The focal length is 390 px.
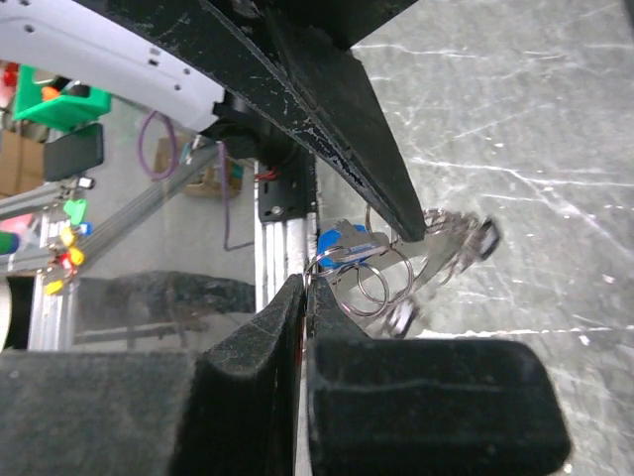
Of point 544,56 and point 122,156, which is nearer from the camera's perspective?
point 544,56

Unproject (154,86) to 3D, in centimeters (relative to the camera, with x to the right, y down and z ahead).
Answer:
(-15.1, -13.1, 34.2)

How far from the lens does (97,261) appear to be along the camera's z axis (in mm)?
659

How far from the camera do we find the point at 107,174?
0.682m

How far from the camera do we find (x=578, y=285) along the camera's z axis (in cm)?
35.9

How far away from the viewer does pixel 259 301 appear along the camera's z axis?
500mm

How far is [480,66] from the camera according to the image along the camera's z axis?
43.2 cm

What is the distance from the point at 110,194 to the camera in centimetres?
67.0

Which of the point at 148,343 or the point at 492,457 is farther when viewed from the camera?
the point at 148,343

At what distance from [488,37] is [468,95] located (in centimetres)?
7.1

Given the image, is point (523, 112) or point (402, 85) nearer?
point (523, 112)

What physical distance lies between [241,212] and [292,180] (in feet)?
0.311

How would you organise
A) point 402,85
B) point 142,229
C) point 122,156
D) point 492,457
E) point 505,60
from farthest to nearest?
1. point 122,156
2. point 142,229
3. point 402,85
4. point 505,60
5. point 492,457

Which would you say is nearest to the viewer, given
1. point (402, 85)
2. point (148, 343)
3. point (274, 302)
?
point (274, 302)

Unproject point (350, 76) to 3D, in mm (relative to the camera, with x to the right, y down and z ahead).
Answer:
(9, -53, 131)

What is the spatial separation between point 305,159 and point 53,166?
53.6 cm

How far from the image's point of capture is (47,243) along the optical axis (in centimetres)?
71.5

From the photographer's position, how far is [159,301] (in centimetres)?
58.0

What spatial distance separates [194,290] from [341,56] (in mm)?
485

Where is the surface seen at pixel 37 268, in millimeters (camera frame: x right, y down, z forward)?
(-516, 59, 692)

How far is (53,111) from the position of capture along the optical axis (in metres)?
0.676

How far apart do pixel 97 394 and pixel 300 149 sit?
48.4cm

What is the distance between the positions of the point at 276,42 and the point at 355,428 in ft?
0.316
